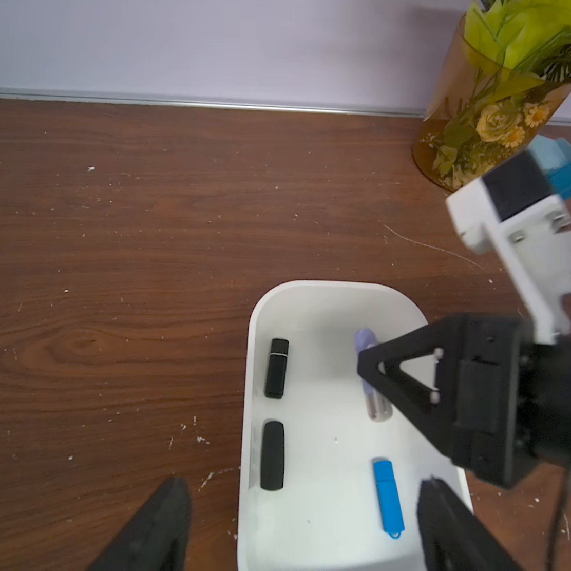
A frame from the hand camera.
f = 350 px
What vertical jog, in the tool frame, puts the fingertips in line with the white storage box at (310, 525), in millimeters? down: 204 millimeters
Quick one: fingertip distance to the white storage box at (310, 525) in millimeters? 230 millimeters
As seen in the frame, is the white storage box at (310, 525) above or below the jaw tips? below
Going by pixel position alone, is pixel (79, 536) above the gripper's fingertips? no
